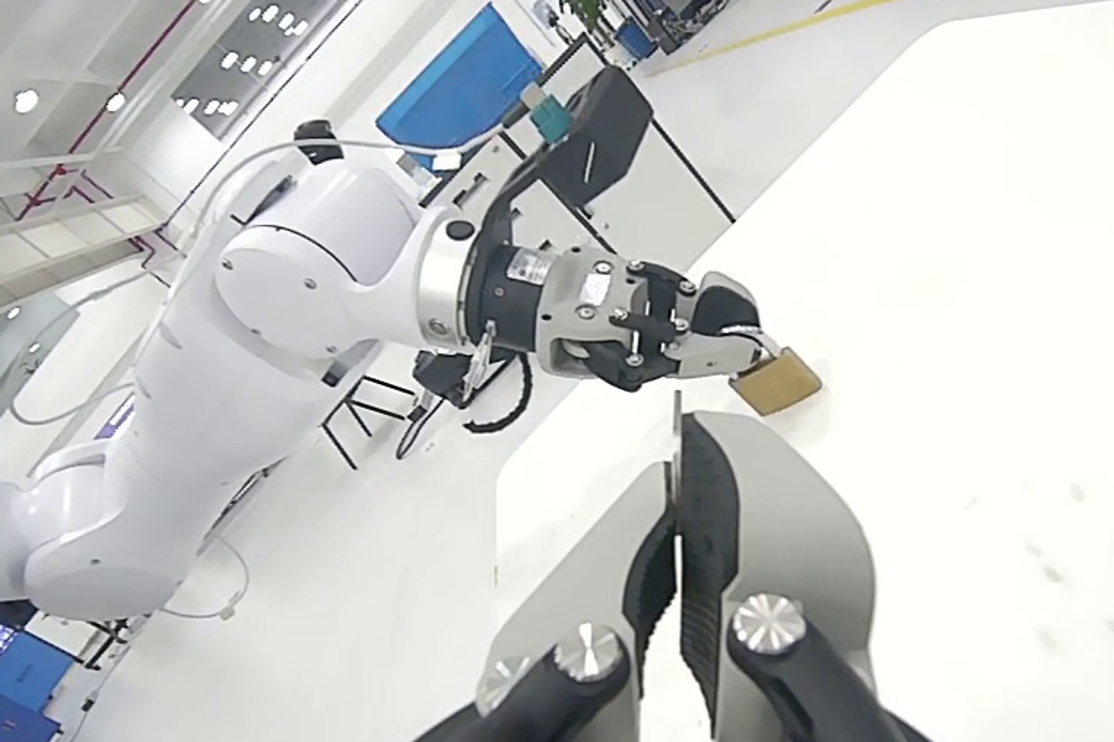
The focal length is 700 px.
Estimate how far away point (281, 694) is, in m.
3.162
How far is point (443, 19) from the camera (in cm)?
550.2
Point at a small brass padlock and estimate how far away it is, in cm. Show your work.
Pixel: (778, 380)
Endpoints: (746, 403), (808, 367)
Size in the image = sqrt((808 - 746)^2 + (403 - 367)^2) = 72 px
True size: about 4.2 cm
Depth = focal length * true size / size in the image = 700 * 4.2 / 72 = 40.8 cm
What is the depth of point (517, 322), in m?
0.371
